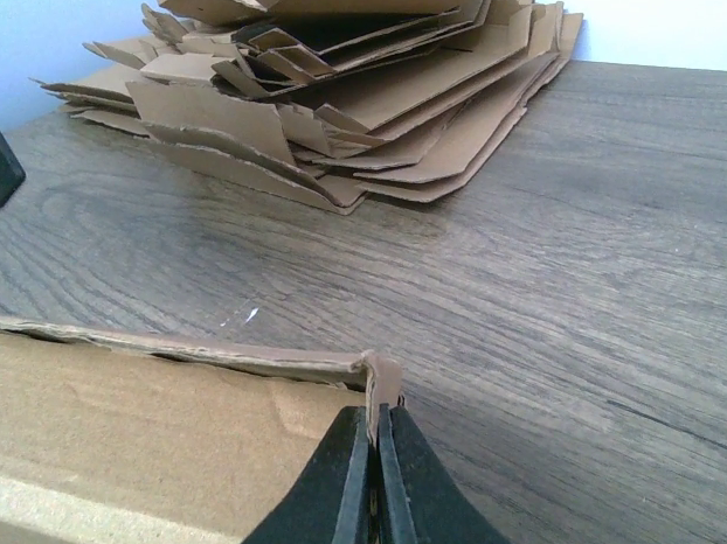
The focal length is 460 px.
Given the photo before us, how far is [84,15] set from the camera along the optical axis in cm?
63.3

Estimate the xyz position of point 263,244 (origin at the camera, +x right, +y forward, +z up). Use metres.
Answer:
(-0.069, 0.317, 0.019)

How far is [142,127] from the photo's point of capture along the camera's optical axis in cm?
46.2

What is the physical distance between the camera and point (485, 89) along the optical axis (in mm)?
420

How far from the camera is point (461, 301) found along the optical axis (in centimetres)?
25.4

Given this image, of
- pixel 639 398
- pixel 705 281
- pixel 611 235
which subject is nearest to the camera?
pixel 639 398

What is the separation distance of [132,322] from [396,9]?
1.018ft

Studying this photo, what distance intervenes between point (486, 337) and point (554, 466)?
6.9 centimetres

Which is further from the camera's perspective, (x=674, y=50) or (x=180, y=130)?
(x=674, y=50)

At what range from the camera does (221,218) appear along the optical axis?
34.8 centimetres

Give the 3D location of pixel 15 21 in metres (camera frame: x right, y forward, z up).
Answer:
(-0.441, 0.573, 0.318)

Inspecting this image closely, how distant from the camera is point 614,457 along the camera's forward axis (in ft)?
0.597

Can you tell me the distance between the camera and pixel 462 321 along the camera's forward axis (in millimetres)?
244

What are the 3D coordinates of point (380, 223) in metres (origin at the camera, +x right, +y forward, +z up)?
(0.012, 0.316, 0.034)

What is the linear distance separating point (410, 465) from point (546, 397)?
6.24 inches

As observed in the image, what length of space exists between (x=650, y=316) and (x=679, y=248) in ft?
0.204

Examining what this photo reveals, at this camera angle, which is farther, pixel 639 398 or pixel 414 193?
pixel 414 193

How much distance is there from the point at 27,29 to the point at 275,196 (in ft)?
1.640

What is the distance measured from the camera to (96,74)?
58.1cm

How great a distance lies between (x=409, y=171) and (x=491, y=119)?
0.106m

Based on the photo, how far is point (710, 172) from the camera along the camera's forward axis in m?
0.309

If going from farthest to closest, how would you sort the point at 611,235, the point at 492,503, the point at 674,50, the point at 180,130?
the point at 674,50 → the point at 180,130 → the point at 611,235 → the point at 492,503

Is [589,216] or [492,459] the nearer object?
[492,459]
